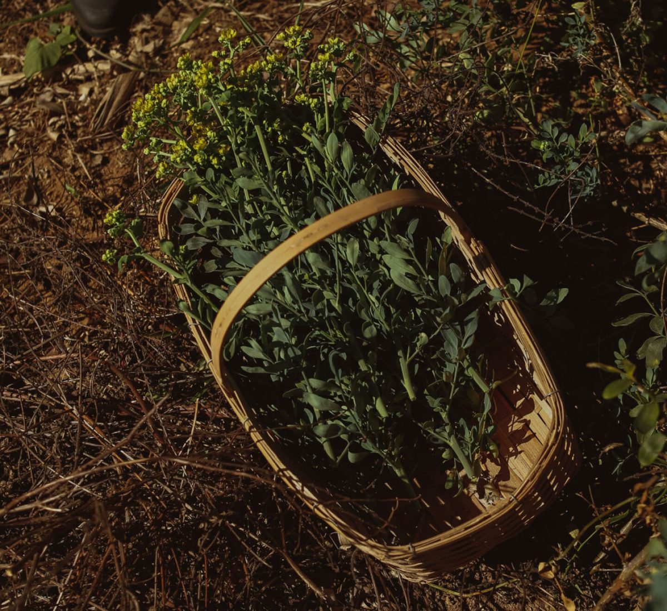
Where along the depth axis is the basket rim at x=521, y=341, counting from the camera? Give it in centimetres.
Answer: Its depth is about 83.8 cm.
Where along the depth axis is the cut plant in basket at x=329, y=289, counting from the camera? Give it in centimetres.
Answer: Its depth is about 84.3 cm.
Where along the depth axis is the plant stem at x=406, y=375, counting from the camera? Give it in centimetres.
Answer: Its depth is about 82.7 cm.
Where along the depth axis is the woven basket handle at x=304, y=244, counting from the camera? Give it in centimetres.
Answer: Its depth is about 73.0 cm.
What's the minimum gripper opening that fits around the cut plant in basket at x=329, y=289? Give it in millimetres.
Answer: The cut plant in basket at x=329, y=289: about 237 mm.
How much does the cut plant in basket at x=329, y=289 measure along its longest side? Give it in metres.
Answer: Roughly 0.478 m at its longest.
